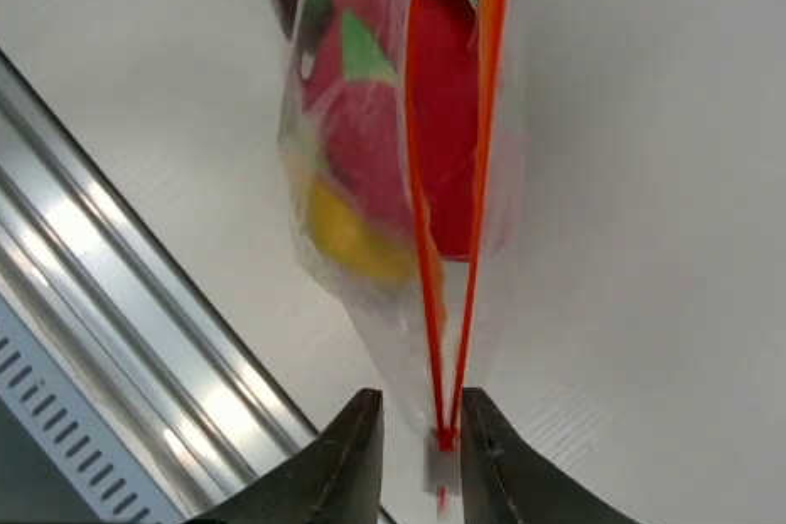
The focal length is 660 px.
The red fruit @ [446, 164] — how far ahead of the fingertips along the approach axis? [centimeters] 4.1
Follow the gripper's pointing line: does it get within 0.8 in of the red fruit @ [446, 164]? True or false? false
